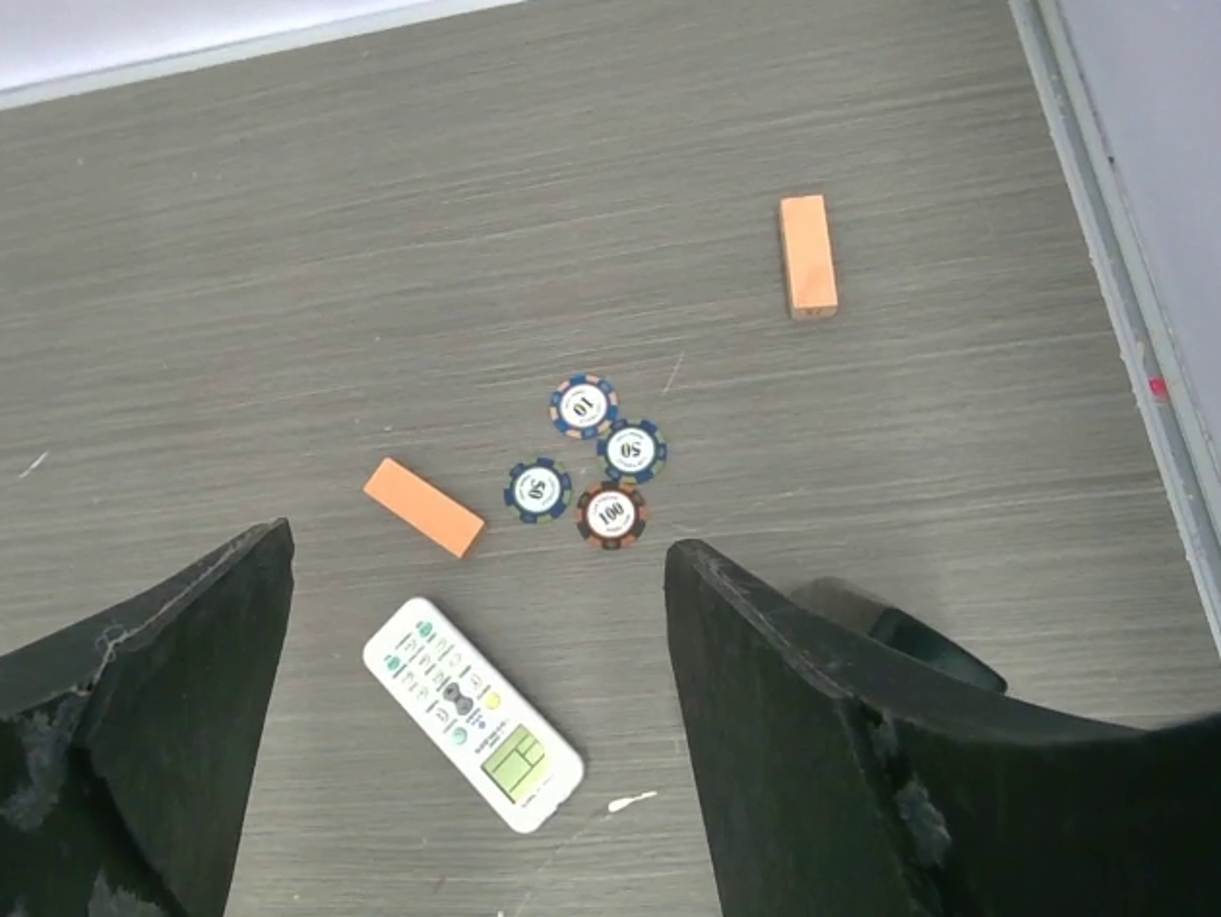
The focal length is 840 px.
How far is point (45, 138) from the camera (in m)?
0.68
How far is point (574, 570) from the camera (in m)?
0.47
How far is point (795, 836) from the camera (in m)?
0.09
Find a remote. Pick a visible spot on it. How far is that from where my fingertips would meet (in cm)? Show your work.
Where the fingertips would meet: pixel (473, 549), depth ~ 14.9 cm
Remote: pixel (471, 712), depth ~ 43.9 cm
Ahead = object depth - fingertip depth = 43.9 - 14.9 = 29.0 cm
Right of the fingertips ~ -0.7 cm
Down from the fingertips ~ 11.8 cm
Distance = sqrt(ahead**2 + right**2 + down**2) = sqrt(29.0**2 + (-0.7)**2 + 11.8**2) = 31.3 cm
